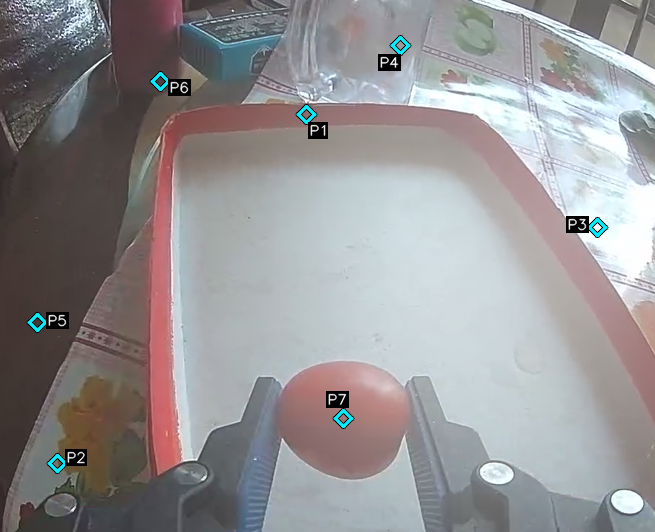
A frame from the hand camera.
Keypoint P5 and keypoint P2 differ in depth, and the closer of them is keypoint P2.
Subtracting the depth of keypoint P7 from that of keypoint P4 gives 17 centimetres.
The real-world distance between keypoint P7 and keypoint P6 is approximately 38 centimetres.
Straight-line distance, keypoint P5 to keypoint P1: 20 centimetres.
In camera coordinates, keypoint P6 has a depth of 37 centimetres.
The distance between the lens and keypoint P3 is 27 centimetres.
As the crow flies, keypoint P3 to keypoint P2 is 34 centimetres.
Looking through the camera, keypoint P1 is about 26 centimetres away.
